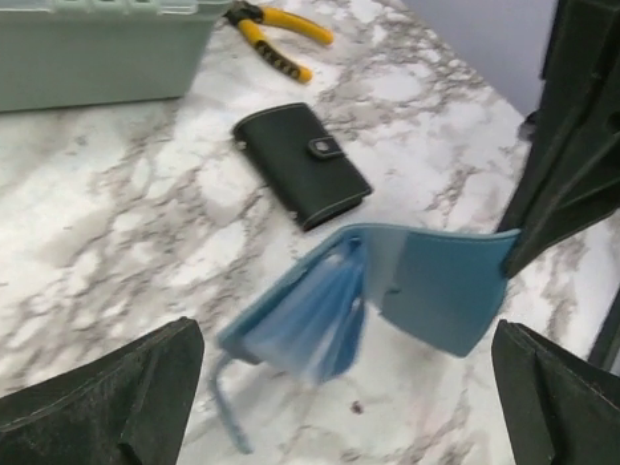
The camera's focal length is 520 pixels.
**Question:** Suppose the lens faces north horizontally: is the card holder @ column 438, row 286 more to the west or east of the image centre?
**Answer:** east

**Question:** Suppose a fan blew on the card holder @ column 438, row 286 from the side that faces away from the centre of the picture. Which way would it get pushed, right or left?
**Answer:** left

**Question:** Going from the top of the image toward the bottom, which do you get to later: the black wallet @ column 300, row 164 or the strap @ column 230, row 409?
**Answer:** the strap

